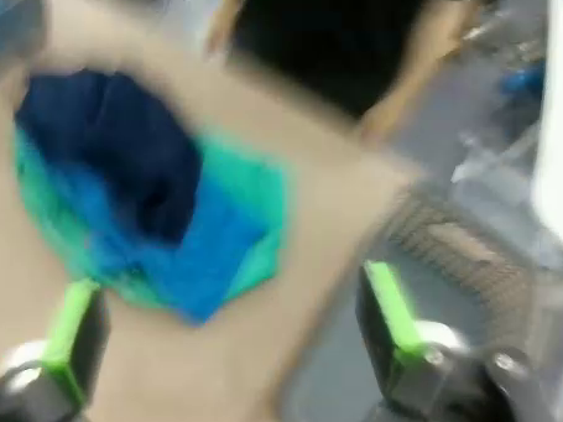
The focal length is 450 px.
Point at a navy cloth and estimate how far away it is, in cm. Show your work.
Pixel: (98, 120)
Opposite edges: (95, 171), (159, 99)
Size in pixels = √((159 − 95)² + (171 − 99)²) = 96 px
Actual size ≈ 10.3 cm
Distance from the camera = focal length × actual size / size in pixels = 450 × 10.3 / 96 = 48.3 cm
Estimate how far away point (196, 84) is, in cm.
65.3
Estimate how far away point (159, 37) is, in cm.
68.9
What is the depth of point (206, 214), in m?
0.521
